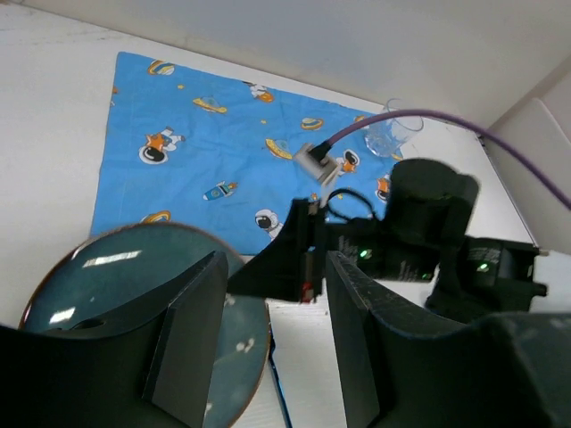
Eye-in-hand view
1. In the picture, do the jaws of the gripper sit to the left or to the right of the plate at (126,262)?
Right.
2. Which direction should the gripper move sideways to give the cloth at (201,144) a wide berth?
Right.
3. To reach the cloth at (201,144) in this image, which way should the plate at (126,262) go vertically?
Up.
